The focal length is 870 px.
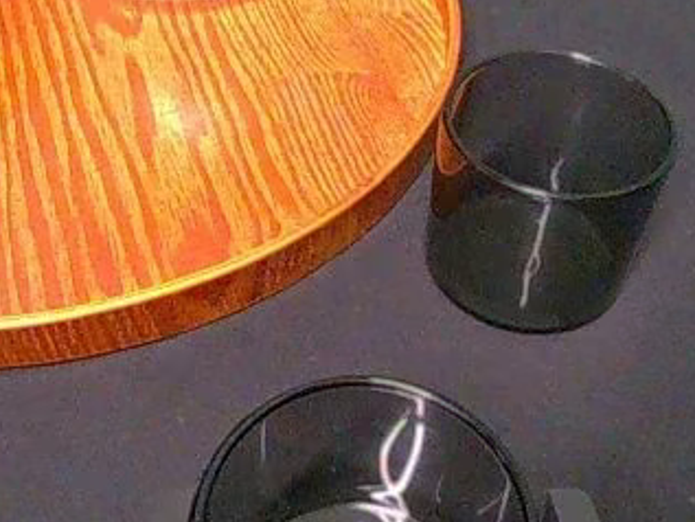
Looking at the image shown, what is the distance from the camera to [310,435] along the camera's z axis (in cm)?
18.5

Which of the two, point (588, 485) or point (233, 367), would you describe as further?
point (233, 367)

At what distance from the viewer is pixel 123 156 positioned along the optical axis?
305 mm

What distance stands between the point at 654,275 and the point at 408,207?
0.083 m

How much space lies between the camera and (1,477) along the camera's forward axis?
0.227 metres

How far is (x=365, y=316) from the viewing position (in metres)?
0.264

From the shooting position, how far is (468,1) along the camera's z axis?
38.2cm

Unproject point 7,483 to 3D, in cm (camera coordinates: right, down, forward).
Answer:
(-8.9, 5.8, 22.5)

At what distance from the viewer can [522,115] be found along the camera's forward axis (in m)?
0.276

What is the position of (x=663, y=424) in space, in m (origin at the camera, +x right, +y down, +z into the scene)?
(0.088, 0.046, 0.241)

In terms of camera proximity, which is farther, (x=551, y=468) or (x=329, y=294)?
(x=329, y=294)

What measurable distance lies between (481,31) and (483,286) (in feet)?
0.511

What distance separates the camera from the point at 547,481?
22.8 cm

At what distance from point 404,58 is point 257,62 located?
0.058 m

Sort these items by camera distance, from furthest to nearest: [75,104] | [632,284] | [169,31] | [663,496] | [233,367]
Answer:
[169,31] → [75,104] → [632,284] → [233,367] → [663,496]

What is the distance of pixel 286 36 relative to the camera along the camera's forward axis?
0.355m

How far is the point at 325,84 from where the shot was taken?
33.3 cm

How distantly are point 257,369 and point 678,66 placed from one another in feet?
0.722

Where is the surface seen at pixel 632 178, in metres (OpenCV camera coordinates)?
(0.087, -0.025, 0.263)

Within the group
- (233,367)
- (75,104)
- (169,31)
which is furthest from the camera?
(169,31)

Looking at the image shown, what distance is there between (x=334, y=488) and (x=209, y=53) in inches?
8.25

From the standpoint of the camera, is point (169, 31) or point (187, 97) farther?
point (169, 31)

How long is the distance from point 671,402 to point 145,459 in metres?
0.147
